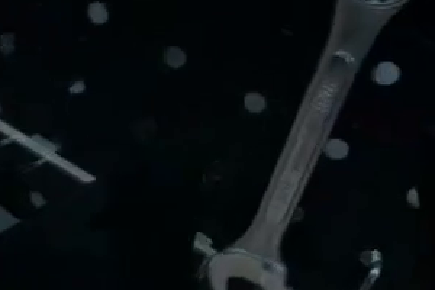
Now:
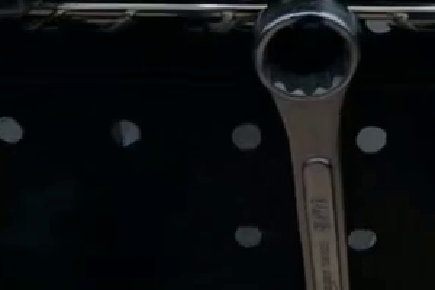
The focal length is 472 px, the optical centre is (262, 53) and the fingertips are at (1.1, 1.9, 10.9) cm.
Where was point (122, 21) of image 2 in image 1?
out of view
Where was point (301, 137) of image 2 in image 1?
[341, 35]
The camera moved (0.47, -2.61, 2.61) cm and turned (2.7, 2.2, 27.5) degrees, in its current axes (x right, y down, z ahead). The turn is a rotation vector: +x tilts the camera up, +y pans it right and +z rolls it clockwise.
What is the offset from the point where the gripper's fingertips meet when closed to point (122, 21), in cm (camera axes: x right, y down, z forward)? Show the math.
Match in image 1: out of view, so can't triangulate
Depth by eye: about 10.9 cm
Right of the camera = (x - centre x) * depth / focal length = (122 - 262) * 10.9 / 472 = -3.2 cm
Down from the camera = (y - centre y) * depth / focal length = (21 - 53) * 10.9 / 472 = -0.7 cm
Offset = (right, down, depth) - fingertips = (-3.2, -0.7, 10.9) - (1.1, 1.9, 10.9) = (-4.3, -2.6, 0.0) cm
Between the fingers? no
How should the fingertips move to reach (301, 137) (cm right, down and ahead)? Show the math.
Match in image 1: (341, 35)
Lens distortion: small
Corrected for the turn = (341, 35) rotated by (-2.7, -2.2, -27.5) degrees = (311, 27)
Shift in y = 27 - 137 = -110 px
Pixels from centre = 27 - 53 = -26 px
Depth = (focal length * move down - pixels from centre * move ahead) / shift = (472 * (-2.61) - (-26) * 2.61) / (-110) = (-1231.92 - (-67.86)) / (-110) = -1164.06 / (-110) = 10.6 cm
Right of the camera = (x - centre x) * depth / focal length = (301 - 262) * 10.6 / 472 = 0.9 cm
Down from the camera = (y - centre y) * depth / focal length = (137 - 53) * 10.6 / 472 = 1.9 cm
Offset = (right, down, depth) - fingertips = (0.9, 1.9, 10.6) - (1.1, 1.9, 10.9) = (-0.2, 0.0, -0.3) cm
Between the fingers? yes
